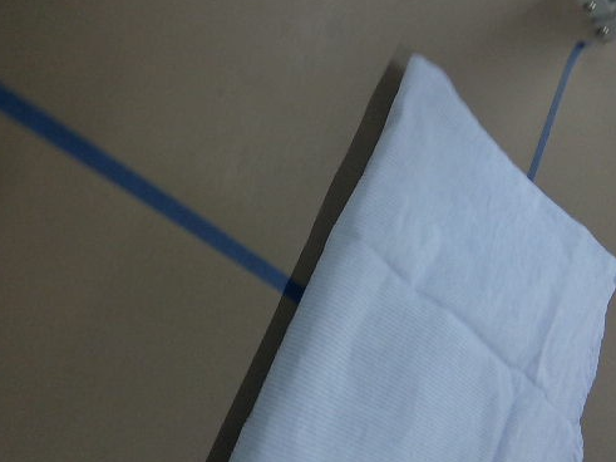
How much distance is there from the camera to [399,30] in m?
0.368

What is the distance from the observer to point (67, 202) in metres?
0.239

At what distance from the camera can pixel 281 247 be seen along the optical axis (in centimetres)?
31.1

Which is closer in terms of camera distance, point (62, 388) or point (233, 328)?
point (62, 388)

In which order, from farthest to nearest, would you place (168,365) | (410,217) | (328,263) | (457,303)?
(457,303), (410,217), (328,263), (168,365)

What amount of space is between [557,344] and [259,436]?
0.303m

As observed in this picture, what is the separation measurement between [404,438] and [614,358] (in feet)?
1.061

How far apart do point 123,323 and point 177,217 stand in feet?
0.173

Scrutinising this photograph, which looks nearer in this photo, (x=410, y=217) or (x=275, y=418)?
(x=275, y=418)

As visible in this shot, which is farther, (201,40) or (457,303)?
(457,303)

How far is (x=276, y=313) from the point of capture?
0.310m

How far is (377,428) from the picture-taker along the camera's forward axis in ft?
1.165

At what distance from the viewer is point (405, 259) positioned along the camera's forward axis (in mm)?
360

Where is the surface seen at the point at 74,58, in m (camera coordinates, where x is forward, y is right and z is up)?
(0.239, -0.097, 0.072)

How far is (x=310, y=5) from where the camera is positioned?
32.0 centimetres

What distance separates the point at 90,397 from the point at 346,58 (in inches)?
8.84

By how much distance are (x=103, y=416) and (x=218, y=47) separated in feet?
0.582

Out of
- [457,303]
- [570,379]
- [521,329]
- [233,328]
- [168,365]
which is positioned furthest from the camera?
[570,379]

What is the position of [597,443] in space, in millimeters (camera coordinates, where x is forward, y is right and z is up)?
(563, 276, -203)

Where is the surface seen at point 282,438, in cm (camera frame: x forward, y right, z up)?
(31.3, -1.3, -11.0)

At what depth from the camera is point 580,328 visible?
20.49 inches

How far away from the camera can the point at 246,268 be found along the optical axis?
11.70 inches

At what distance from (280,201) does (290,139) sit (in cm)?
3.4
